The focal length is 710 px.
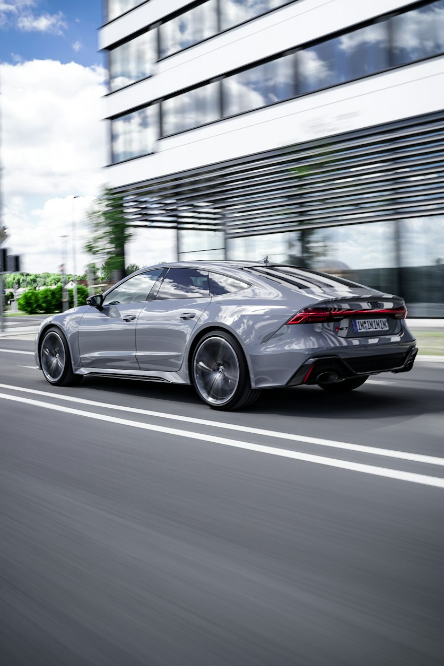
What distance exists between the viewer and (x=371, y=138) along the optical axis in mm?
18090

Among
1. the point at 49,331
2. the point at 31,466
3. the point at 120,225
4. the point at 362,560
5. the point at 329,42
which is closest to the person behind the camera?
the point at 362,560

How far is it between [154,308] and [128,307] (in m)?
0.49

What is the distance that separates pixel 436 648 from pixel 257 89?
21.7 metres

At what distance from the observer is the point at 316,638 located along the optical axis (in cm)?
221

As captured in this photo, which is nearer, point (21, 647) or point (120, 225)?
point (21, 647)

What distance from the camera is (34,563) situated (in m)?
2.86

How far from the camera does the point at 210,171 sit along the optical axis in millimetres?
23046

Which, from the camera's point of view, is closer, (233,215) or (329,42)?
(329,42)

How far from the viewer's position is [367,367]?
5.94 meters

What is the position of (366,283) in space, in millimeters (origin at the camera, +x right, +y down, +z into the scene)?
(4500, -1534, 22002)

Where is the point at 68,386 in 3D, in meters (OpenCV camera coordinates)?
(-1.84, 0.64, 8.42)

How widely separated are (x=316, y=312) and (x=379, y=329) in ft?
2.38

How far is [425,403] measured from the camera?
21.7ft

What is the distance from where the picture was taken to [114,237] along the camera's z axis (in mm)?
23286

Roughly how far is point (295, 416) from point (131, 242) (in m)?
21.4

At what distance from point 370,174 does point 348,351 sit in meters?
14.5

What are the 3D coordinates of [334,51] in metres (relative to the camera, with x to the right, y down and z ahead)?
(3.16, -7.86, 19.58)

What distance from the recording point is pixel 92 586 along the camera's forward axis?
2.64m

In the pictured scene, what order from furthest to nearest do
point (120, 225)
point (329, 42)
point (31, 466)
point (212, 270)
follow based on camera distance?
point (120, 225) > point (329, 42) > point (212, 270) > point (31, 466)

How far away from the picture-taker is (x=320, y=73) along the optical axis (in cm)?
2004

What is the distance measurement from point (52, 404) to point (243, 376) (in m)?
2.11
